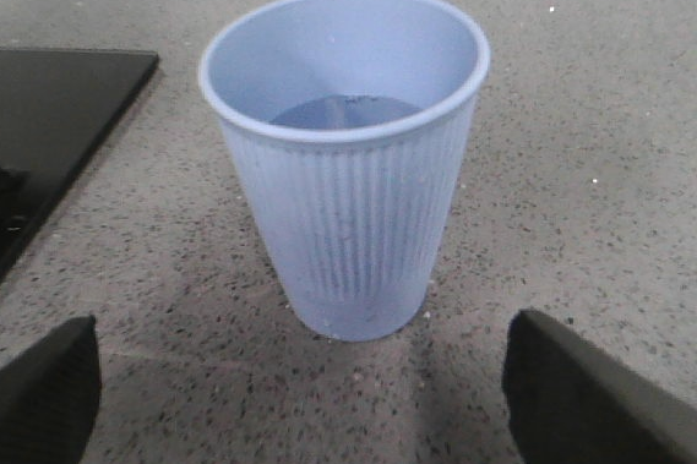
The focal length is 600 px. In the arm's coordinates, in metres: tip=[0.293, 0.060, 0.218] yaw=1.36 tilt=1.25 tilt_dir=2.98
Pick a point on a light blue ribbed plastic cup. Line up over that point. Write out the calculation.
Light blue ribbed plastic cup: at (349, 203)
Where the gripper would land: below the image
Offset right in the image: about 0.010 m
Offset up in the image: about 0.047 m
Image right, in the arm's axes = (cos(yaw), sin(yaw)) = (cos(1.36), sin(1.36)) = (0.209, 0.978)
Image up, in the arm's axes = (-sin(yaw), cos(yaw)) = (-0.978, 0.209)
Move = offset right * image right + offset up * image up = 0.010 * (0.209, 0.978) + 0.047 * (-0.978, 0.209) = (-0.044, 0.020) m
New position = tip + move = (0.293, 0.060) + (-0.044, 0.020) = (0.249, 0.080) m
Distance to move = sqrt((-0.044)^2 + 0.020^2) = 0.048 m
Lined up to begin with (within 0.02 m)? 0.048 >= 0.02, so no
